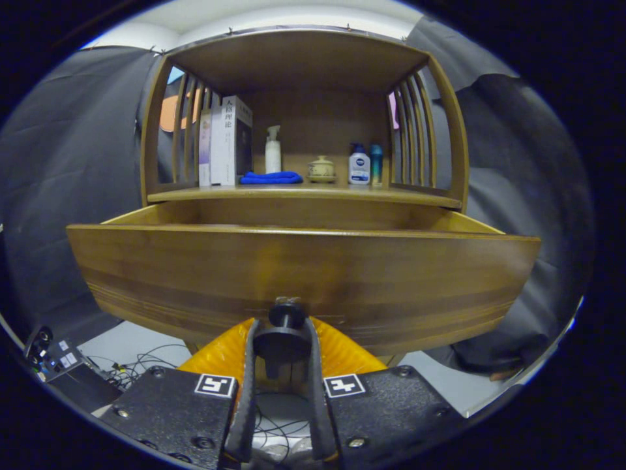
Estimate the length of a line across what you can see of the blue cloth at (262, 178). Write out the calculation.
Physical size: about 14.3 cm
Opposite edges: (241, 178), (301, 178)
Apparent size = 301 - 241 = 60 px
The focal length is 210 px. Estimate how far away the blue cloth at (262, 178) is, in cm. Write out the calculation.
Distance from the camera = focal length * physical size / apparent size = 210 * 14.3 / 60 = 50.0 cm
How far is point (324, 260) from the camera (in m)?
0.128
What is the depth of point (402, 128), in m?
0.417
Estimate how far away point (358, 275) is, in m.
0.129
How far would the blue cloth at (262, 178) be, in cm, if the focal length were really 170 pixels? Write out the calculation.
Distance from the camera = focal length * physical size / apparent size = 170 * 14.3 / 60 = 40.5 cm
